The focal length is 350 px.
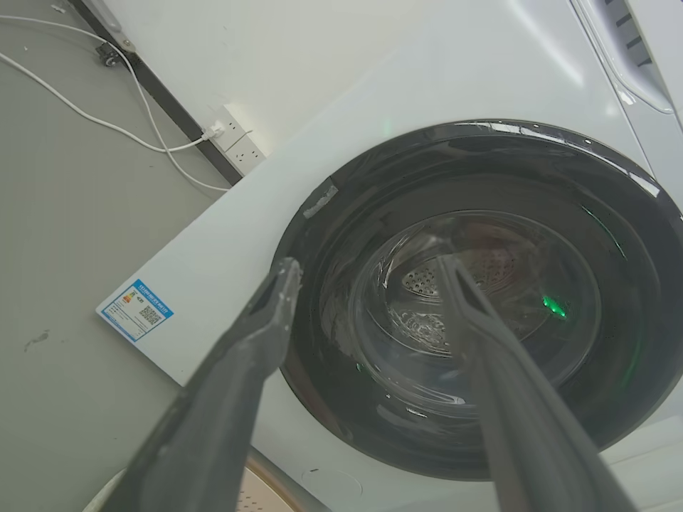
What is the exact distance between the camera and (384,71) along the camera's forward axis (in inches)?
13.25

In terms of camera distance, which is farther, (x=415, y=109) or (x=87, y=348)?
(x=87, y=348)

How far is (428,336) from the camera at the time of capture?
1.659 feet

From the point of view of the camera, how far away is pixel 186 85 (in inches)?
36.25

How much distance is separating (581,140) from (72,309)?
71.3 centimetres

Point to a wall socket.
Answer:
[234,139]

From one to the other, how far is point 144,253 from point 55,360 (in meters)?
0.25

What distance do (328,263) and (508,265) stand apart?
0.23m

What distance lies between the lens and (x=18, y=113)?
0.66 m

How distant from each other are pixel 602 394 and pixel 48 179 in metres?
0.93

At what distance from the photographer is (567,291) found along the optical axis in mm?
399

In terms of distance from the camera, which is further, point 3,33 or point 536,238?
point 3,33

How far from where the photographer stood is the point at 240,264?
0.47 m

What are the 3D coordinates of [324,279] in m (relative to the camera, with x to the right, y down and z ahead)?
(-0.019, 0.027, 0.416)

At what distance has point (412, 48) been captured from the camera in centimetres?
32.4

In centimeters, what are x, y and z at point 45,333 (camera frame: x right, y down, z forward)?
(-41.6, 10.9, 51.8)

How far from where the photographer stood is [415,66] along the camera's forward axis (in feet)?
1.08

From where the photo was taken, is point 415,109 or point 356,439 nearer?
point 415,109
